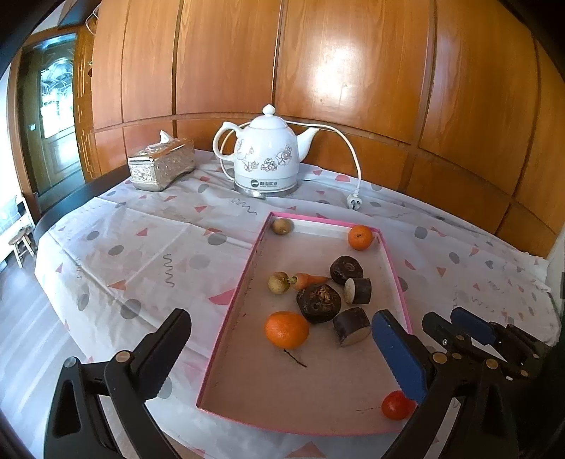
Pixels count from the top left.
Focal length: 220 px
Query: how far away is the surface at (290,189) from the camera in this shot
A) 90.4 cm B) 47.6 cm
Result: B) 47.6 cm
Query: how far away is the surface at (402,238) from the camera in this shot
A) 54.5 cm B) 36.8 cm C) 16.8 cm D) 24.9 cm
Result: B) 36.8 cm
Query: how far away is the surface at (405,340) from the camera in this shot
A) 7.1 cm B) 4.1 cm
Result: A) 7.1 cm
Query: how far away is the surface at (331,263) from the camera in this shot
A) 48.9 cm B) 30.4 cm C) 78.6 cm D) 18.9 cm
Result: B) 30.4 cm
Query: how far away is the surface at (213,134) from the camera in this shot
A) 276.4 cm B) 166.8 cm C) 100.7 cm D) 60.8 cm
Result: D) 60.8 cm
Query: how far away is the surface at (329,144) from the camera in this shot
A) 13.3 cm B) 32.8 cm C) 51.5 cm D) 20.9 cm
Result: C) 51.5 cm
